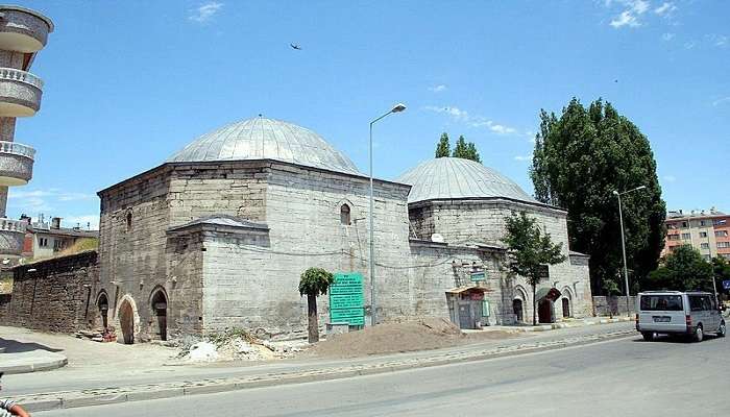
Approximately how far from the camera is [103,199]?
2467 centimetres

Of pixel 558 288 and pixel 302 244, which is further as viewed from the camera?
pixel 558 288

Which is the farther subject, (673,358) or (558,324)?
(558,324)

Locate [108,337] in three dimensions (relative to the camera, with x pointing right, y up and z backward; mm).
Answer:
(-10254, -5158, -21703)

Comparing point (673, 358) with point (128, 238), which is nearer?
point (673, 358)

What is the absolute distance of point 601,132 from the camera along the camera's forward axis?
41.7 metres

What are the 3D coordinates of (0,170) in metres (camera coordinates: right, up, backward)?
(-10.34, 1.08, -15.37)

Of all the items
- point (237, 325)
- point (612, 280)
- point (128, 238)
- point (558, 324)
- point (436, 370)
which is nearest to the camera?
point (436, 370)

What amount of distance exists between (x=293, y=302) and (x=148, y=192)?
7.46 m

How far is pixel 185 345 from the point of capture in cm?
1794

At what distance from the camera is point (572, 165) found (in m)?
42.0

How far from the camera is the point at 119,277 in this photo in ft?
73.7

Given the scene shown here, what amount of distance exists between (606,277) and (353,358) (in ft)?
107

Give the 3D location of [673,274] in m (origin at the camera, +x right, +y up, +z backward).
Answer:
(28.70, -6.17, -50.47)

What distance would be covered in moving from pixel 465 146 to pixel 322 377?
3746 centimetres

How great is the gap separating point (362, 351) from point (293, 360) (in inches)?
84.0

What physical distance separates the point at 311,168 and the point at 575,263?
20.9 metres

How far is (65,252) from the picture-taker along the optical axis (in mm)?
32031

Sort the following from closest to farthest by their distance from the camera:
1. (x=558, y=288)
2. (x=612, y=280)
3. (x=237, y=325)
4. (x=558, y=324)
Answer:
(x=237, y=325), (x=558, y=324), (x=558, y=288), (x=612, y=280)

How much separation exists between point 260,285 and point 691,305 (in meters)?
14.2

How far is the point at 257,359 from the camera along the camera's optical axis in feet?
52.0

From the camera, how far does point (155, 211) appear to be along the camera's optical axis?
69.7 ft

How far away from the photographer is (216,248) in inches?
733
